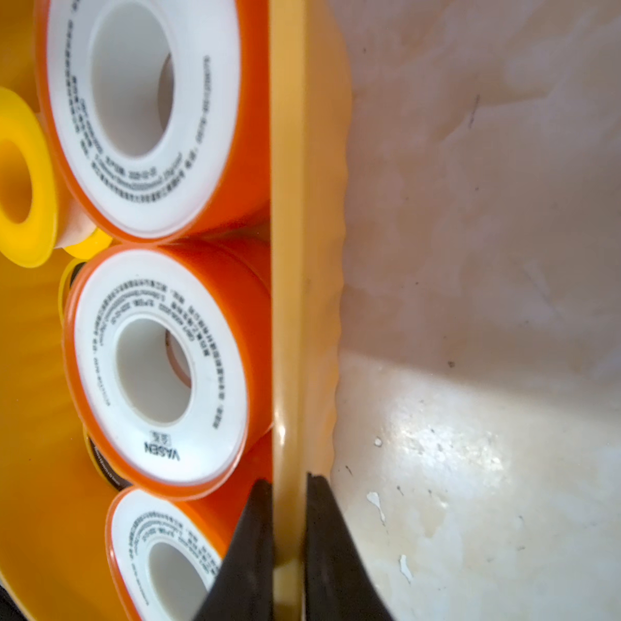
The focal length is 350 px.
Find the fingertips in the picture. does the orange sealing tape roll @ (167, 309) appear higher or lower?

higher

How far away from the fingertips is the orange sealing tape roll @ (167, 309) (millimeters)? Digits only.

61

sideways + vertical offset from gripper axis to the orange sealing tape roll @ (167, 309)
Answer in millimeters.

36 to the left; 41 up

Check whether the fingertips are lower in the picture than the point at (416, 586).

no

